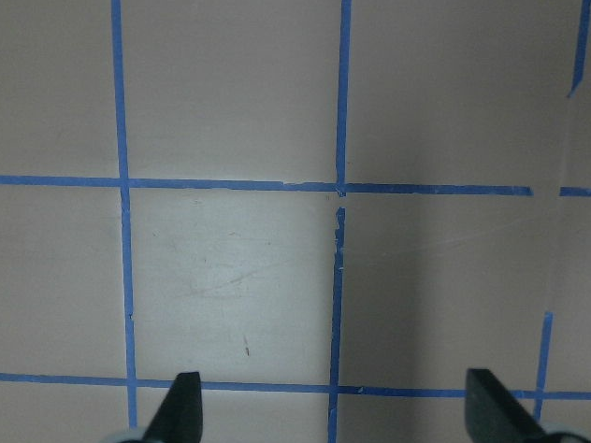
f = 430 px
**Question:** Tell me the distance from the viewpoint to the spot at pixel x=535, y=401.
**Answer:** About 50.2 centimeters

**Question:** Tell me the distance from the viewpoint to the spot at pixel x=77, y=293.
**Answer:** About 50.1 centimeters

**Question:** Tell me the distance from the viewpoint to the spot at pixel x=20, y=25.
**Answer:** About 45.7 centimeters

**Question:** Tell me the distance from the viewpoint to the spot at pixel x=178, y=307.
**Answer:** About 50.0 centimeters

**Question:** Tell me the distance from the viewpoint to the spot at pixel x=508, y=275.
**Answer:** About 48.1 centimeters

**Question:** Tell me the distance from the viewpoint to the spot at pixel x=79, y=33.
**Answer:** About 45.7 centimeters

